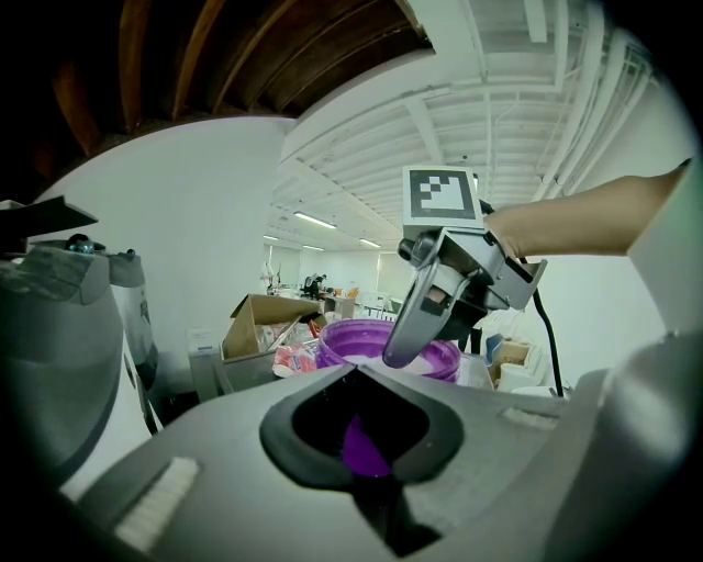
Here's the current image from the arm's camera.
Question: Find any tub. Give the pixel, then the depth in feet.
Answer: 357,343, 0.8 feet

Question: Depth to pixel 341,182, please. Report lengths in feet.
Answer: About 7.9 feet.

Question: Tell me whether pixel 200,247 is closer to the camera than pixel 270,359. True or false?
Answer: False.

